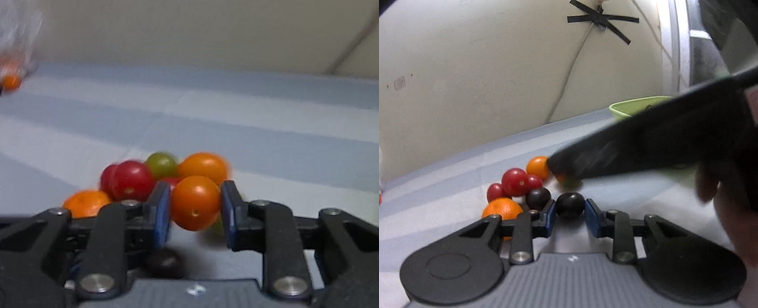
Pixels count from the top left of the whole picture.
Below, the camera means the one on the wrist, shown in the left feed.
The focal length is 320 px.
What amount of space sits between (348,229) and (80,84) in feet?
1.451

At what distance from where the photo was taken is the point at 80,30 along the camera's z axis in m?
0.488

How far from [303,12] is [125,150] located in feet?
0.828

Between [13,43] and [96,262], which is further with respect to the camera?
[13,43]

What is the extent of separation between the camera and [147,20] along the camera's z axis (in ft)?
1.406

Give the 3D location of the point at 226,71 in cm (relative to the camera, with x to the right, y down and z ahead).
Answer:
(4.8, -10.8, 41.7)

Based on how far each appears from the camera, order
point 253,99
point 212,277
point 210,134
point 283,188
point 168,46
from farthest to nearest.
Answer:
point 168,46, point 253,99, point 210,134, point 283,188, point 212,277

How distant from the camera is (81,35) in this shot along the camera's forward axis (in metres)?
0.492

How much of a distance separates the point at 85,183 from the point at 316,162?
190mm

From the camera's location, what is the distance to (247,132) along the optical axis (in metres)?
0.292

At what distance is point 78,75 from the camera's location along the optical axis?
483mm

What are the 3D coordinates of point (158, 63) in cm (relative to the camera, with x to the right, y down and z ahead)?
(-4.6, -13.3, 46.7)

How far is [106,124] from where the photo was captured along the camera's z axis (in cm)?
34.4

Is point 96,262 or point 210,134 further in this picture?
point 210,134

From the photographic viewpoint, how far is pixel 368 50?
1.092 feet

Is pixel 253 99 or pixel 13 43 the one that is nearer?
pixel 253 99

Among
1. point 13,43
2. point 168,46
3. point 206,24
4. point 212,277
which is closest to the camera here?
point 212,277

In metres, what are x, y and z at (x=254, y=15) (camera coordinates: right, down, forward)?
(0.079, -0.167, 0.366)

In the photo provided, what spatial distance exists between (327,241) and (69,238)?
7.2cm

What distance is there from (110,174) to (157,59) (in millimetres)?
285

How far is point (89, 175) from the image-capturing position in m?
0.276

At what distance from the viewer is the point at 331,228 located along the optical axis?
0.082 metres

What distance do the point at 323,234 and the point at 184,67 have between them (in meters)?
0.395
